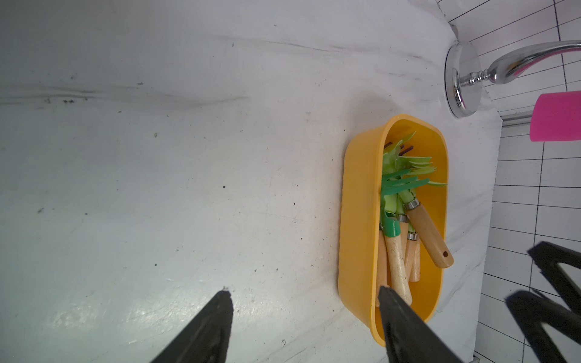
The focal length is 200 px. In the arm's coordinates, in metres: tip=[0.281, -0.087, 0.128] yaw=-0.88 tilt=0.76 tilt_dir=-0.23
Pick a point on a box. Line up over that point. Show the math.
Box: at (355, 219)
Going straight down, the gripper lands at: (222, 235)
Error right in the picture ~ 0.140 m
Error up in the picture ~ 0.003 m
Picture right, in the arm's axes = (cos(yaw), sin(yaw)) = (cos(-0.88), sin(-0.88)) = (0.637, -0.771)
Picture up, in the arm's axes = (-sin(yaw), cos(yaw)) = (0.771, 0.637)
Move = error right * picture right + error up * picture up = 0.140 * (0.637, -0.771) + 0.003 * (0.771, 0.637) = (0.091, -0.106) m
Goal = tip + move = (0.281, -0.087) + (0.091, -0.106) = (0.372, -0.193) m
Distance to move = sqrt(0.091**2 + (-0.106)**2) = 0.140 m
Lined up already (within 0.02 m)? 0.140 >= 0.02, so no
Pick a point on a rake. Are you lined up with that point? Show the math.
Rake: at (396, 267)
Going straight down, the gripper lands at: (222, 235)
Error right in the picture ~ 0.193 m
Error up in the picture ~ -0.057 m
Picture right, in the arm's axes = (cos(yaw), sin(yaw)) = (cos(-0.88), sin(-0.88)) = (0.637, -0.771)
Picture up, in the arm's axes = (-sin(yaw), cos(yaw)) = (0.771, 0.637)
Move = error right * picture right + error up * picture up = 0.193 * (0.637, -0.771) + (-0.057) * (0.771, 0.637) = (0.079, -0.185) m
Goal = tip + move = (0.281, -0.087) + (0.079, -0.185) = (0.360, -0.272) m
Distance to move = sqrt(0.079**2 + (-0.185)**2) = 0.201 m
Lined up (within 0.02 m)? 0.201 >= 0.02, so no
